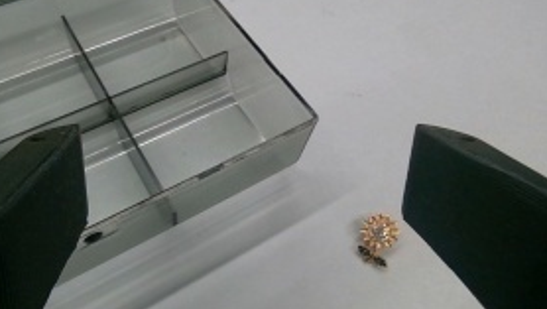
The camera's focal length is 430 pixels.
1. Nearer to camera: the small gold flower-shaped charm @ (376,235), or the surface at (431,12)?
the small gold flower-shaped charm @ (376,235)
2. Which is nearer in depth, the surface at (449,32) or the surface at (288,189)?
the surface at (288,189)
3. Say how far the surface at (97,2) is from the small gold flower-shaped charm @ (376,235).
17.5 cm
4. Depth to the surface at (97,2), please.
20.9 cm
